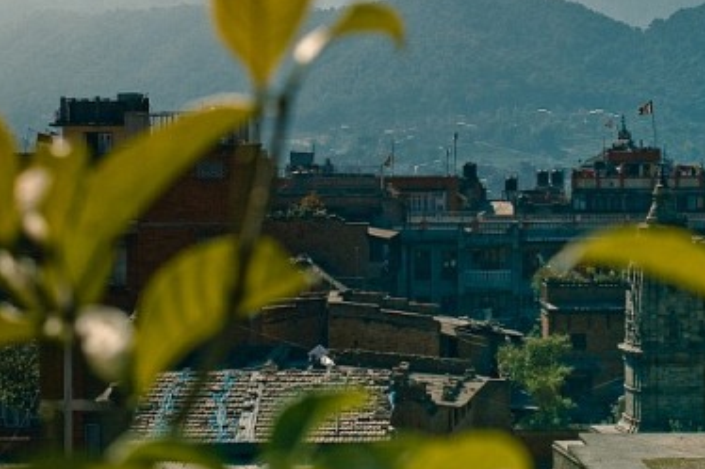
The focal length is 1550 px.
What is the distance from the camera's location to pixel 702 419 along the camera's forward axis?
3541 cm

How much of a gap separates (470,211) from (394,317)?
38.1 meters

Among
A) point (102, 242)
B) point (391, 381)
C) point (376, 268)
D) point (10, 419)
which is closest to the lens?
point (102, 242)

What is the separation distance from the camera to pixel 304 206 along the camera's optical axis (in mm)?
51216

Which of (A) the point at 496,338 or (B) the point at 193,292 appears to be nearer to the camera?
(B) the point at 193,292

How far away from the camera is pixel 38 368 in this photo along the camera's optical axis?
99.2 feet

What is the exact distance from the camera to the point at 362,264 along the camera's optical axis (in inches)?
1903

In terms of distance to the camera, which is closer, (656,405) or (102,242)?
(102,242)

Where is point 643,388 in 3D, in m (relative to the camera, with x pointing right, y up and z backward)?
(6.62, -3.51, -35.26)

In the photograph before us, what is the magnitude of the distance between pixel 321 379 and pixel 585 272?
25.2 metres

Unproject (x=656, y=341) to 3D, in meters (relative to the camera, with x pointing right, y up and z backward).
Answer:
(6.85, -2.41, -34.85)

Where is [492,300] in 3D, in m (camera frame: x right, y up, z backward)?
(5.75, -2.70, -63.37)

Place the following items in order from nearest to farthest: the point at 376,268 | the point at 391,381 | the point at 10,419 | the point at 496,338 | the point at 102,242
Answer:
the point at 102,242 → the point at 391,381 → the point at 10,419 → the point at 496,338 → the point at 376,268

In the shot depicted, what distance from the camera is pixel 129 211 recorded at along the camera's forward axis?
0.86m

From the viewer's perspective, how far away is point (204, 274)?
0.87 metres

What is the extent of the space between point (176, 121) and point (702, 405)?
35325mm

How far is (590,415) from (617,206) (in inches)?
986

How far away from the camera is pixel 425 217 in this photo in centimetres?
6520

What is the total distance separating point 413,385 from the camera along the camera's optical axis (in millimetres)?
26223

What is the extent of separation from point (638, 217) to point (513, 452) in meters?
68.2

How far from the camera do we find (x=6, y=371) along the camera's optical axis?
30387mm

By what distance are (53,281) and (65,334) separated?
0.03m

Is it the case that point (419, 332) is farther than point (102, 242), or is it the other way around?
point (419, 332)
